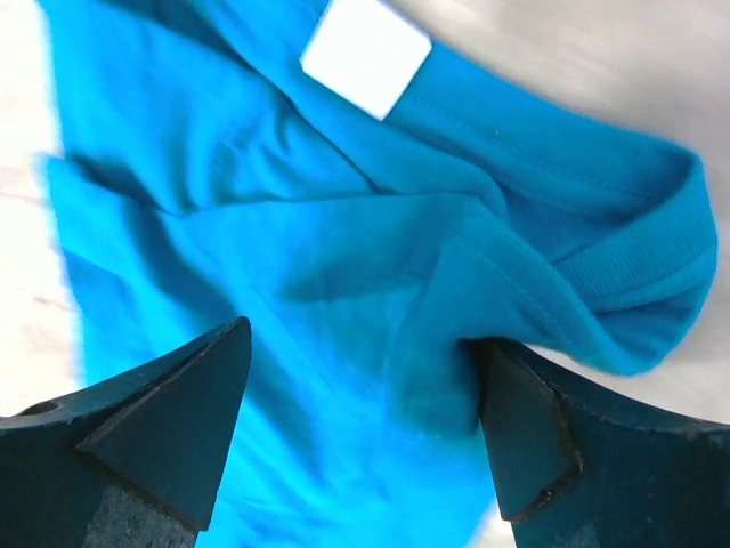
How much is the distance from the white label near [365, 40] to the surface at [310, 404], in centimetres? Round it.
13 cm.
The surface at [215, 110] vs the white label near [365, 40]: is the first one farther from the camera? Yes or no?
Yes.
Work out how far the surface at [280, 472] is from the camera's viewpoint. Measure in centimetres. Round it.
20 cm.
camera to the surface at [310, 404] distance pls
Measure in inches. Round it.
7 in.
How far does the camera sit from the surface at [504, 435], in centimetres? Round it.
11 cm.
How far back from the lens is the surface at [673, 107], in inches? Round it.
4 in.
